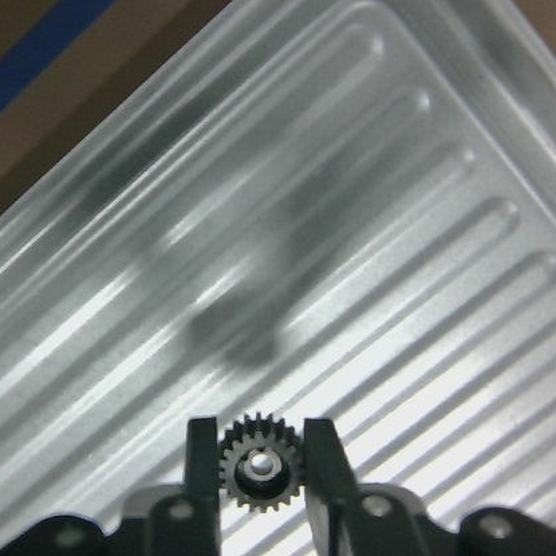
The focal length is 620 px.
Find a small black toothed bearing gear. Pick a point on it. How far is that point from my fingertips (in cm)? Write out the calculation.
Where the fingertips would meet: at (260, 458), depth ≈ 16.0 cm
Small black toothed bearing gear: at (260, 449), depth ≈ 15.2 cm
Ahead = object depth - fingertip depth = 15.2 - 16.0 = -0.8 cm
Right of the fingertips ≈ -0.1 cm
Down from the fingertips ≈ -0.5 cm
Total distance = sqrt(ahead^2 + right^2 + down^2) = sqrt((-0.8)^2 + (-0.1)^2 + (-0.5)^2) = 0.9 cm
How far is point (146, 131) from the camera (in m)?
0.171
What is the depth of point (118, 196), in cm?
17.6
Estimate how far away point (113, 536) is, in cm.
11.5
